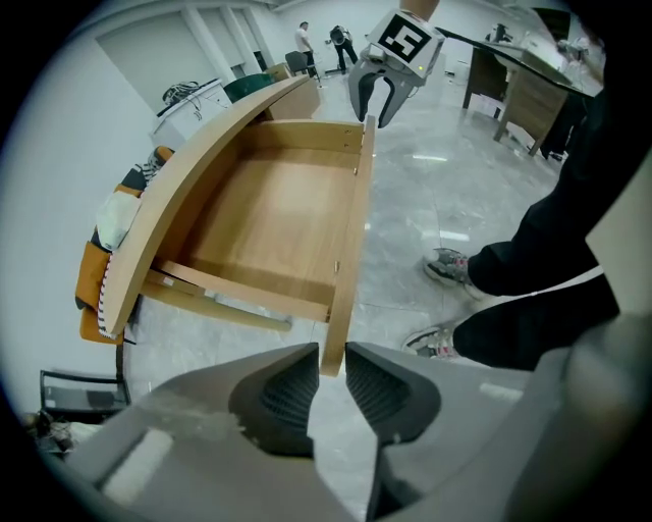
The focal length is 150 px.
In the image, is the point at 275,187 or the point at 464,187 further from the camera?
the point at 464,187

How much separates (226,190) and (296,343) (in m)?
0.463

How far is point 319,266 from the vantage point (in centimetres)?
18.2

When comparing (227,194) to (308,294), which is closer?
(308,294)

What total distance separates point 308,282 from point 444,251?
0.465m

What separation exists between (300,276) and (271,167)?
0.221 m

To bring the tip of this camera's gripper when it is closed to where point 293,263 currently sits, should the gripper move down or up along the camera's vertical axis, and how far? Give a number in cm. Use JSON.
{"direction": "up", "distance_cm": 5.6}

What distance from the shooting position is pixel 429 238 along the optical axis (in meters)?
0.501

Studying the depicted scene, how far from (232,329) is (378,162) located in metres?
1.016

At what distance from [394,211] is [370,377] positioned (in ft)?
1.995

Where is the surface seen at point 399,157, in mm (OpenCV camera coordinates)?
(364, -567, 668)

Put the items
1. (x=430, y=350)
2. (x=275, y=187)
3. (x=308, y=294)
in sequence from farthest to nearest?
(x=430, y=350)
(x=275, y=187)
(x=308, y=294)

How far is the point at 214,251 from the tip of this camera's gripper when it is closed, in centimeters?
21.3

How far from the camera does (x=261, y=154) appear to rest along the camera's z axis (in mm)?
276

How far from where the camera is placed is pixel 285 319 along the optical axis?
0.497 metres

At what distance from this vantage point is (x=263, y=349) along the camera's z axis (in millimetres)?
478

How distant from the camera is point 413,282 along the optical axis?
46.1 cm

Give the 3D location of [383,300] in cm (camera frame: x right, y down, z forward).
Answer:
(16.7, 10.9, 46.2)

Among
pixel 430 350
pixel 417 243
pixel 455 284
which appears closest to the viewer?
pixel 430 350

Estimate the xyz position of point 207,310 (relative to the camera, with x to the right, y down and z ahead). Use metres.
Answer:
(-0.222, 0.081, 0.228)

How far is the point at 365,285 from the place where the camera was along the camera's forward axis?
490 millimetres

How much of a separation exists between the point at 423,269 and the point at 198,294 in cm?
59.3

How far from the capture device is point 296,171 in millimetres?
233

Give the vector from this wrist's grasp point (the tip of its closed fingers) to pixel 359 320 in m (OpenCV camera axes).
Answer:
(0.081, 0.117, 0.345)

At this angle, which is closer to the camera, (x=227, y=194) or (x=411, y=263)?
(x=227, y=194)

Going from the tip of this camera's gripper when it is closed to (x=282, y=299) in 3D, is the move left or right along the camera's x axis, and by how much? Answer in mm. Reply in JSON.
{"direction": "left", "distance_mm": 47}

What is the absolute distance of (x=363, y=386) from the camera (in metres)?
0.087
